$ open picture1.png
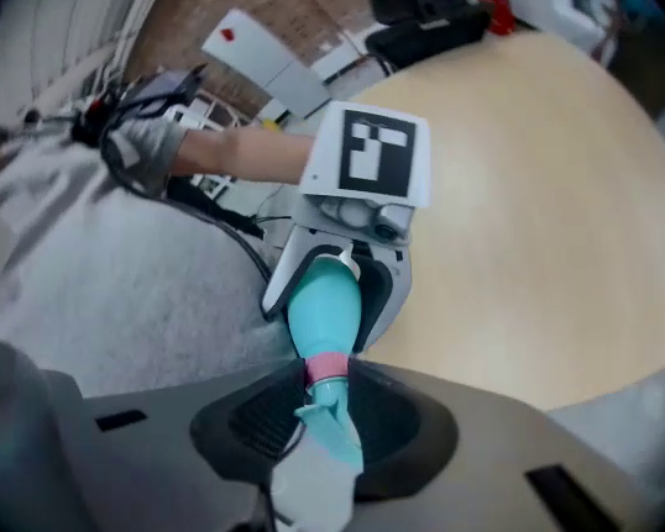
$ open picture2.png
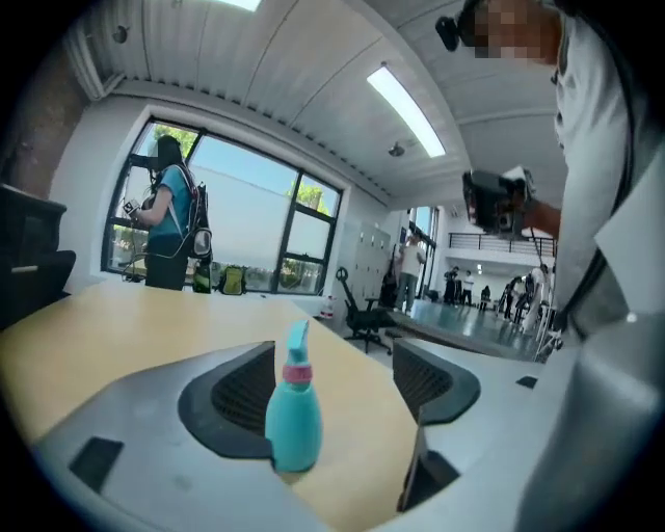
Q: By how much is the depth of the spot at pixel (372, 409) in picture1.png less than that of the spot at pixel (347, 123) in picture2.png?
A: 64.7 inches
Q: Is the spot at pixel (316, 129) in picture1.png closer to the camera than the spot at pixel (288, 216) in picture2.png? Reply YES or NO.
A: YES
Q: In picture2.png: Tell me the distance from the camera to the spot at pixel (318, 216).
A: ~115.3 inches
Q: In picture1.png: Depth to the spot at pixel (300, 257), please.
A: ~5.9 inches
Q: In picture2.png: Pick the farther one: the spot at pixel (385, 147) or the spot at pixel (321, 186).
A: the spot at pixel (321, 186)
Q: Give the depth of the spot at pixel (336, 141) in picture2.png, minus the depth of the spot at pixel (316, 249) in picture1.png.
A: 76.6 inches
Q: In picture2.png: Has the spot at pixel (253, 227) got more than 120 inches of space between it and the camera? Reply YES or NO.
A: NO
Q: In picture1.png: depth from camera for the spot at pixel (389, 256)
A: ~5.9 inches
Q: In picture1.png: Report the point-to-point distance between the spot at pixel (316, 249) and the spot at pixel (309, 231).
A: ~0.6 inches
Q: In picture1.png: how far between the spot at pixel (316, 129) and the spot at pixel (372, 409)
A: ~103.6 inches
